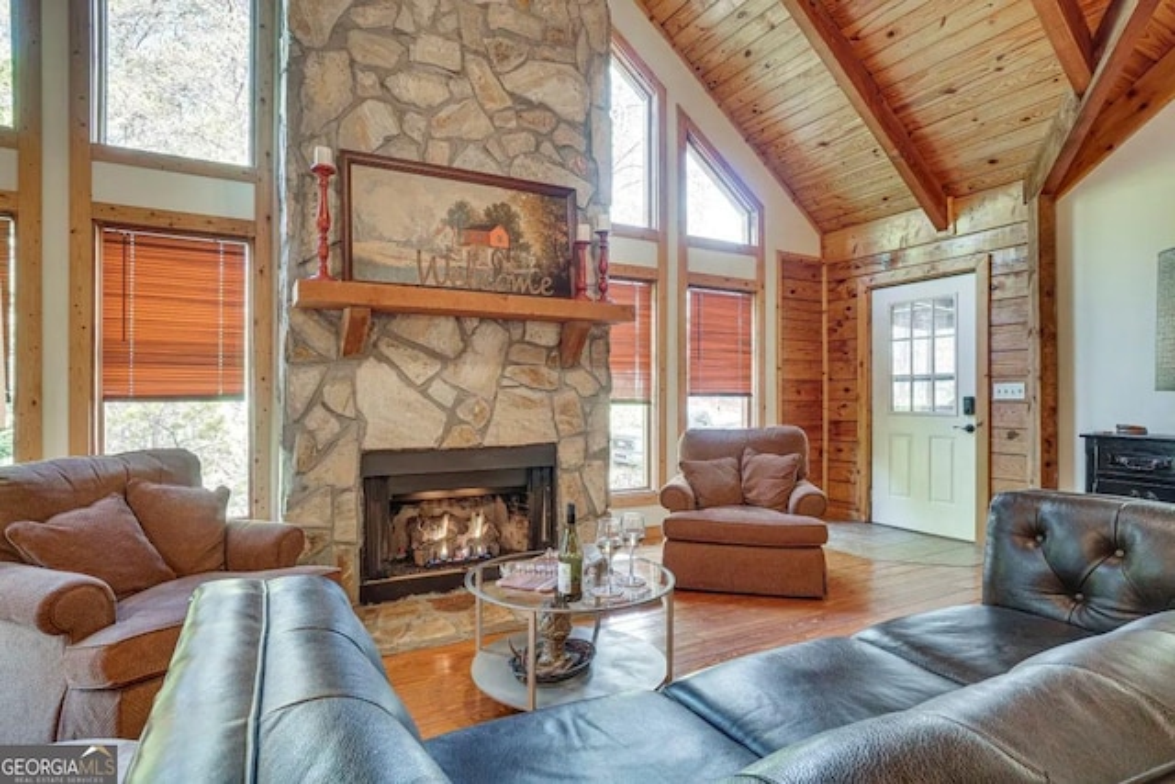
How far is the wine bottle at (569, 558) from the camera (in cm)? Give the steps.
Edges: (571, 501), (569, 602)
Real size ≈ 34.2 cm
Size in the image = √((571 − 569)² + (602 − 501)²) = 101 px
Focal length ≈ 640 px
Depth = focal length × real size ÷ size in the image = 640 × 34.2 ÷ 101 = 216.7 cm
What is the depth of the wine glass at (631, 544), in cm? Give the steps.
Edges: (632, 511), (634, 587)
Real size ≈ 29.7 cm
Size in the image = √((634 − 632)² + (587 − 511)²) = 76 px
Depth = focal length × real size ÷ size in the image = 640 × 29.7 ÷ 76 = 250.1 cm
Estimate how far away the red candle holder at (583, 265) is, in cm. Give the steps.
Edges: (583, 239), (583, 299)
Real size ≈ 35.0 cm
Size in the image = 299 − 239 = 60 px
Depth = focal length × real size ÷ size in the image = 640 × 35.0 ÷ 60 = 373.3 cm
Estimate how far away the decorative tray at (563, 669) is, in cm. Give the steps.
Edges: (508, 663), (594, 658)
Real size ≈ 31.4 cm
Size in the image = √((594 − 508)² + (663 − 658)²) = 86 px
Depth = focal length × real size ÷ size in the image = 640 × 31.4 ÷ 86 = 233.7 cm
